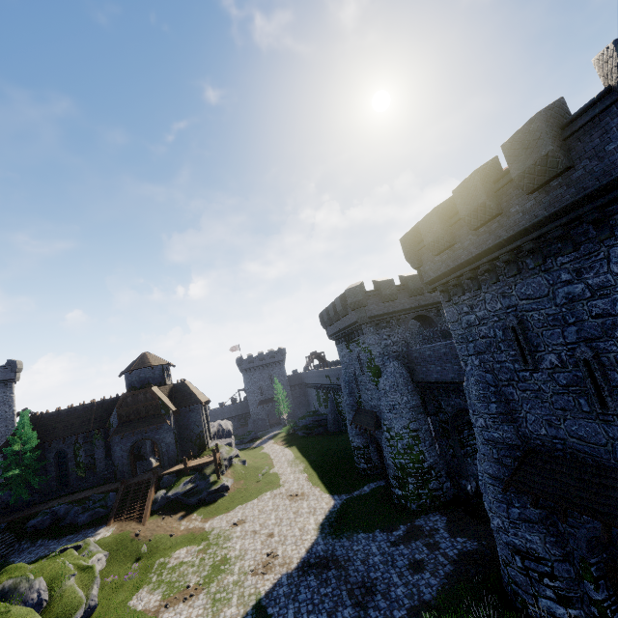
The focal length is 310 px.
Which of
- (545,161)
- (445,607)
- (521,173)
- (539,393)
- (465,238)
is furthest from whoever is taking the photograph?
(445,607)

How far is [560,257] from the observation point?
9844mm

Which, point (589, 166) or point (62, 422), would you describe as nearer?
point (589, 166)

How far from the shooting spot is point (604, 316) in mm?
8969

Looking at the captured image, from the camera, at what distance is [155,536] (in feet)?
83.2

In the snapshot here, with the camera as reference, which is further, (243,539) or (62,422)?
(62,422)

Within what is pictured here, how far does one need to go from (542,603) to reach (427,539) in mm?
7381

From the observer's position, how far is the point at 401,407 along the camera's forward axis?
78.0ft

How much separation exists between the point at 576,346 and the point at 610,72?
24.2 feet

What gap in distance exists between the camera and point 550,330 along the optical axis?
10.6 meters

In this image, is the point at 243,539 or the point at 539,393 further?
the point at 243,539

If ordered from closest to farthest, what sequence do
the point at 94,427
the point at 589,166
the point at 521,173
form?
the point at 589,166 → the point at 521,173 → the point at 94,427

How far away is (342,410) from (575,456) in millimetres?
39900

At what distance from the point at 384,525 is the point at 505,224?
2049 centimetres

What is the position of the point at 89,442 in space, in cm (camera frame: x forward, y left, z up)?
(3594, 2555, -1555)

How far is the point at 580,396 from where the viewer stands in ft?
33.0

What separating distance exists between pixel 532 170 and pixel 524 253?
2.96 meters

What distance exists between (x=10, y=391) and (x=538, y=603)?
212ft

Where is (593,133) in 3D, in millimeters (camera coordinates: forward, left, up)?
(8008, -7370, 4542)

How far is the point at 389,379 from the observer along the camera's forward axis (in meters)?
24.4

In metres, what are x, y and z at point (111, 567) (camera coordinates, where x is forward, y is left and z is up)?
(22.34, 14.28, -18.68)

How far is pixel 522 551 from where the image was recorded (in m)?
12.5

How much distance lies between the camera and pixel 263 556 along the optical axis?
66.1ft
